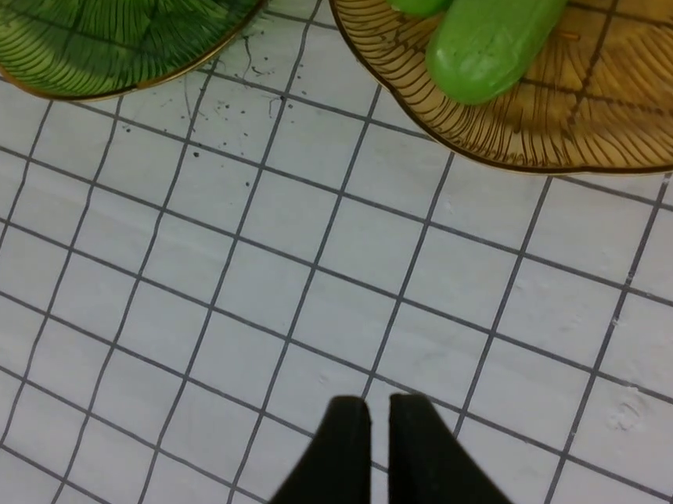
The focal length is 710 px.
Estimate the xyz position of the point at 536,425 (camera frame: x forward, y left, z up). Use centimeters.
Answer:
(32.9, -9.3, -8.1)

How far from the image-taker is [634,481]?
1.029ft

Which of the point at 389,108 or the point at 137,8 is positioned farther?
the point at 137,8

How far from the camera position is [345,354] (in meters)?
0.360

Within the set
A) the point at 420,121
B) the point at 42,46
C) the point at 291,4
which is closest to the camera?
the point at 420,121

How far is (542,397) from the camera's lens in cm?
33.0

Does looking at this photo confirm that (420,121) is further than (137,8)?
No

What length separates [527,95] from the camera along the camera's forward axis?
34.4 centimetres

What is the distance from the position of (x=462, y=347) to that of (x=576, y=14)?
171 millimetres

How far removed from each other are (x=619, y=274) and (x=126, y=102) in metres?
0.283

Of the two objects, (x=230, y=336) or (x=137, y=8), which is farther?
(x=137, y=8)

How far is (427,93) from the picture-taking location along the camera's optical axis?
0.350 m

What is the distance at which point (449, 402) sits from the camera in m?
0.342

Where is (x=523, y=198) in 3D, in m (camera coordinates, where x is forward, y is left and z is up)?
(0.342, -0.090, 0.026)

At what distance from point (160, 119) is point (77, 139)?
55mm

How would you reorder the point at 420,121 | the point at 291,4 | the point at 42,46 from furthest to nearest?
the point at 42,46 > the point at 291,4 > the point at 420,121

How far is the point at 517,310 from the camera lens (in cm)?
33.7

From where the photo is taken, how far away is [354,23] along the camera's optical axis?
1.148 ft

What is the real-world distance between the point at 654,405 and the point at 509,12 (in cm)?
18.5

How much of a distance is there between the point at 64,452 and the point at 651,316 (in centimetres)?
31.7

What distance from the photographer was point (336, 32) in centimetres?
38.2

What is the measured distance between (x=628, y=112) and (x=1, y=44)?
0.344m

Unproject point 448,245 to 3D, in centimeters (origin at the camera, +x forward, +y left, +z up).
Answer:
(35.1, -5.6, 0.3)
